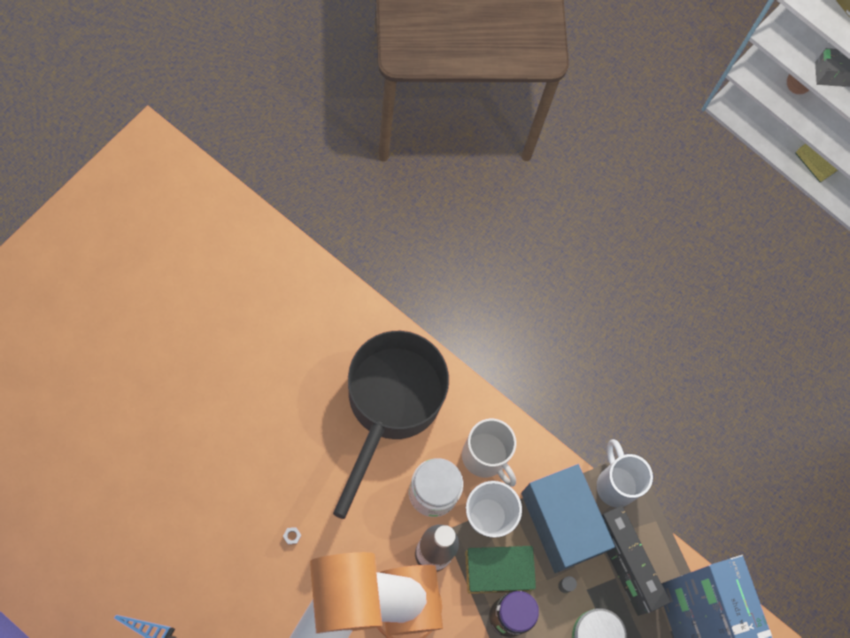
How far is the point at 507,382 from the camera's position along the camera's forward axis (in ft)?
9.874

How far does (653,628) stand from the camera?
2008 millimetres

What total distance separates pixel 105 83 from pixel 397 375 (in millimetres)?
1514

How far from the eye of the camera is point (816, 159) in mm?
3211

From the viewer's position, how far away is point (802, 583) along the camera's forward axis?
291.0cm

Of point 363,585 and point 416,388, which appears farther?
point 416,388

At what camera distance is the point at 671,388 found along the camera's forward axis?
3.037 meters

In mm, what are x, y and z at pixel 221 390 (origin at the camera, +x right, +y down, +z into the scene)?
(-350, 123, 2078)

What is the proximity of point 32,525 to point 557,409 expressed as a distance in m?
1.410

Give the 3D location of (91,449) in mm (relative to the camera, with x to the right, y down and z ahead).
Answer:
(-561, 220, 2030)

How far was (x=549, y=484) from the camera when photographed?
197.0cm

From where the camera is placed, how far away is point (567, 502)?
6.438 feet

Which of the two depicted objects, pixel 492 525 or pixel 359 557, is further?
pixel 492 525

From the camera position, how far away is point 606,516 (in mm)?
1964

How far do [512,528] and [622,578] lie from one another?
21.5 centimetres

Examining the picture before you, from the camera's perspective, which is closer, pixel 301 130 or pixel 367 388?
pixel 367 388

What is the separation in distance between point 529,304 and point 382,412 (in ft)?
3.509
